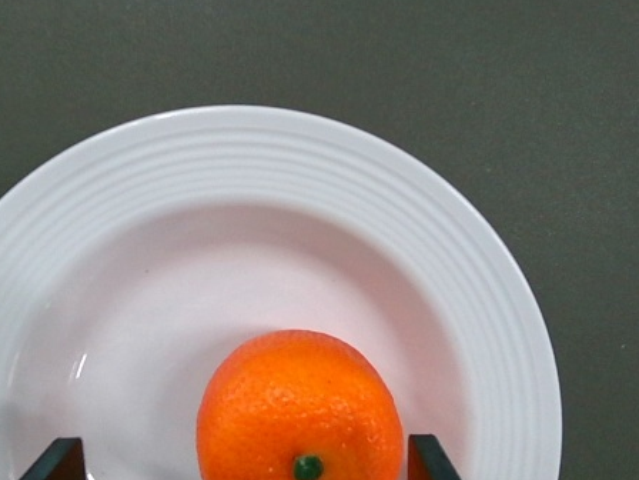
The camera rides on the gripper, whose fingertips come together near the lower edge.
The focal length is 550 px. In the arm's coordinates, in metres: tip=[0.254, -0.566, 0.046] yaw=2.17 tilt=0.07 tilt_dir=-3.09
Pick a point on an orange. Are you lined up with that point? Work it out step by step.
Orange: pixel (300, 436)
Spot straight below the gripper: (249, 472)
Offset right in the picture ≈ 0.013 m
Offset up in the picture ≈ 0.016 m
Picture right, in the arm's axes = (cos(yaw), sin(yaw)) = (cos(2.17), sin(2.17)) = (-0.564, 0.826)
Picture up, in the arm's axes = (-sin(yaw), cos(yaw)) = (-0.826, -0.564)
Move = offset right × picture right + offset up × picture up = 0.013 × (-0.564, 0.826) + 0.016 × (-0.826, -0.564) = (-0.021, 0.002) m
New position = tip + move = (0.254, -0.566) + (-0.021, 0.002) = (0.233, -0.564) m
Distance to move = √((-0.021)² + 0.002²) = 0.021 m
Lined up (within 0.02 m)? 0.021 ≥ 0.02, so no
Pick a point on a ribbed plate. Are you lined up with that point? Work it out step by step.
Ribbed plate: pixel (224, 200)
Spot straight below the gripper: (249, 472)
Offset right in the picture ≈ -0.008 m
Offset up in the picture ≈ 0.083 m
Picture right, in the arm's axes = (cos(yaw), sin(yaw)) = (cos(2.17), sin(2.17)) = (-0.564, 0.826)
Picture up, in the arm's axes = (-sin(yaw), cos(yaw)) = (-0.826, -0.564)
Move = offset right × picture right + offset up × picture up = -0.008 × (-0.564, 0.826) + 0.083 × (-0.826, -0.564) = (-0.064, -0.053) m
New position = tip + move = (0.254, -0.566) + (-0.064, -0.053) = (0.190, -0.619) m
Distance to move = √((-0.064)² + (-0.053)²) = 0.083 m
Lined up (within 0.02 m)? 0.083 ≥ 0.02, so no
